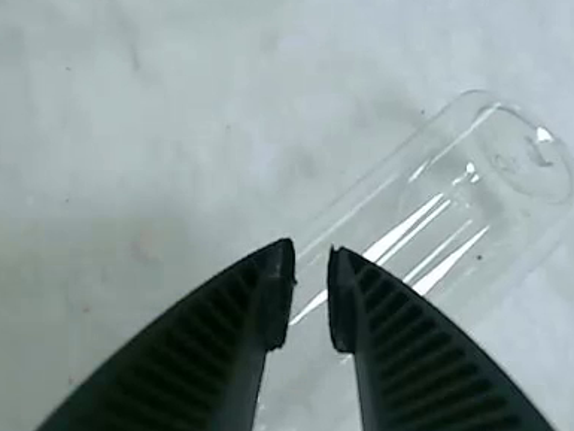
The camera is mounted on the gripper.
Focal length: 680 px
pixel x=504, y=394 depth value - 9.5 cm
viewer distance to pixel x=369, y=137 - 18.2 cm
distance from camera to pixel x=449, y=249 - 17.9 cm
